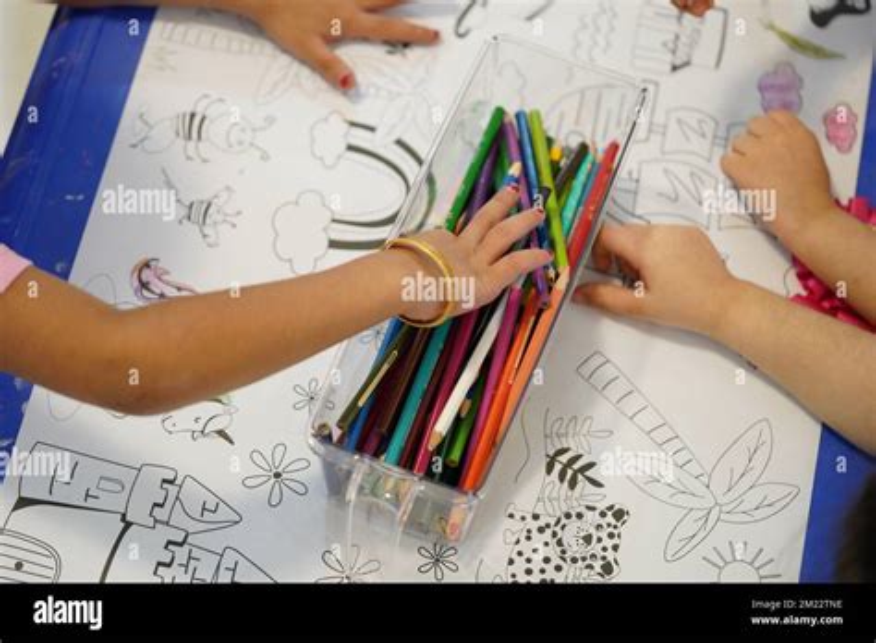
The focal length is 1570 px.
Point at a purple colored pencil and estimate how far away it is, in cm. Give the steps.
Location: (525, 204)
Opposite edges: (507, 117), (544, 303)
Span in the image = √((544 − 507)² + (303 − 117)²) = 190 px
True span ≈ 13.2 cm
Depth = focal length × true span ÷ span in the image = 1570 × 13.2 ÷ 190 = 109.1 cm
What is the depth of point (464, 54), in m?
1.181
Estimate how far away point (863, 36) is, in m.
1.192
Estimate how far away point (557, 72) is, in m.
1.147
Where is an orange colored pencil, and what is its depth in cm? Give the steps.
Location: (518, 383)
Opposite edges: (468, 490), (568, 268)
Span in the image = √((568 − 468)² + (490 − 268)²) = 243 px
True span ≈ 15.7 cm
Depth = focal length × true span ÷ span in the image = 1570 × 15.7 ÷ 243 = 101.4 cm
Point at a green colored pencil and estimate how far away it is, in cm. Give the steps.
Location: (551, 185)
Opposite edges: (533, 109), (562, 268)
Span in the image = √((562 − 533)² + (268 − 109)²) = 162 px
True span ≈ 11.2 cm
Depth = focal length × true span ÷ span in the image = 1570 × 11.2 ÷ 162 = 108.5 cm
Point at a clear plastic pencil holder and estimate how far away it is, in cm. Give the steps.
Location: (429, 207)
Opposite edges: (348, 536), (551, 52)
Span in the image = √((551 − 348)² + (536 − 52)²) = 525 px
True span ≈ 37.1 cm
Depth = focal length × true span ÷ span in the image = 1570 × 37.1 ÷ 525 = 110.9 cm
